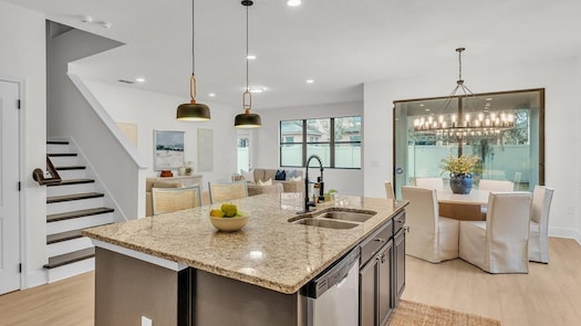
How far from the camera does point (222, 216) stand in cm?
200

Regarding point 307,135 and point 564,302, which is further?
point 307,135

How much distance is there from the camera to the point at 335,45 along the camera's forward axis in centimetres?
427

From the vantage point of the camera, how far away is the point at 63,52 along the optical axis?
4837 mm

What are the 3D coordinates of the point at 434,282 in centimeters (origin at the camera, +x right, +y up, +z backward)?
(148, -123, -369)

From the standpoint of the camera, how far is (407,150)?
6440 mm

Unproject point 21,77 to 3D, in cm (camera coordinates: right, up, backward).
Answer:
(-262, 83, -311)

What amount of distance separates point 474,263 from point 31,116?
512 centimetres

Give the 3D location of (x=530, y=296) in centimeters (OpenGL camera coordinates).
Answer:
(223, -124, -340)

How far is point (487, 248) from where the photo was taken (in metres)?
4.03

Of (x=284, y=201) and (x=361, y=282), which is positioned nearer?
(x=361, y=282)

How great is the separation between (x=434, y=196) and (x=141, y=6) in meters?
3.74

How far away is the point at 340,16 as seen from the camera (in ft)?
10.9

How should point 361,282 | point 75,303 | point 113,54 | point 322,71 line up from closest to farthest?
point 361,282 → point 75,303 → point 113,54 → point 322,71

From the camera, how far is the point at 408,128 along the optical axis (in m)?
6.40

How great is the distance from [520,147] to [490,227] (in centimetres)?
245

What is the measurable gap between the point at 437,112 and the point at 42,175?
19.6 feet

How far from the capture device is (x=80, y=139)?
189 inches

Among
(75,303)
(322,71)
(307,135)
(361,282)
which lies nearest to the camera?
(361,282)

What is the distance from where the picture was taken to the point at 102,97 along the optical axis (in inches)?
254

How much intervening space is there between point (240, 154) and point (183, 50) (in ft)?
19.7

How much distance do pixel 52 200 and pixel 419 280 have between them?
4.32m

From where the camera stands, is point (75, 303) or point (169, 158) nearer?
point (75, 303)
